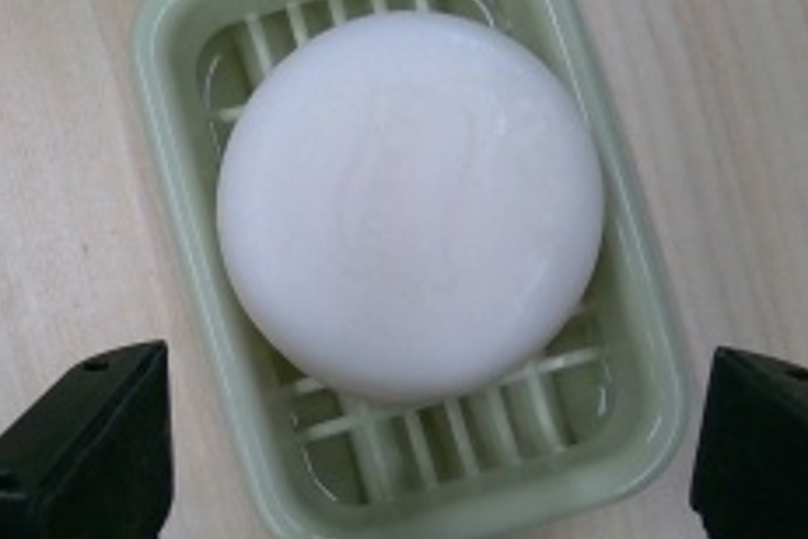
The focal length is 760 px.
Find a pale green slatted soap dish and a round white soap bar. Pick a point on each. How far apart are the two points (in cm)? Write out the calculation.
Pale green slatted soap dish: at (641, 386), depth ≈ 14.2 cm
Round white soap bar: at (407, 204), depth ≈ 12.2 cm
Gap across the image ≈ 5.4 cm
Depth gap = 14.2 − 12.2 = 2.0 cm
Straight-line distance = √(gap across the image² + depth gap²) = √(5.4² + 2.0²) = 5.8 cm
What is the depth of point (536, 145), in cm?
12.1
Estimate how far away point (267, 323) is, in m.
0.126
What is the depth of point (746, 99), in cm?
17.1
